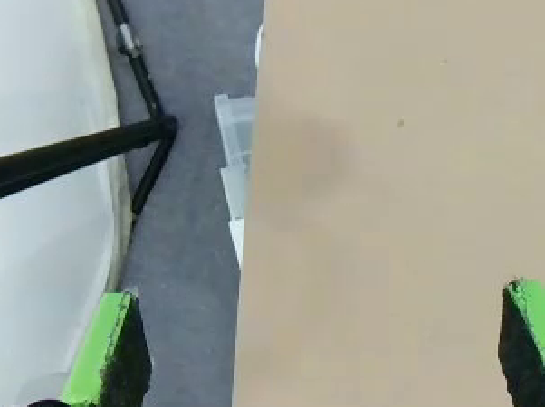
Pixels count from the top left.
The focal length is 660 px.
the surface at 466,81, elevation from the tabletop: 0.0in.
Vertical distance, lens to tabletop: 13.2in.
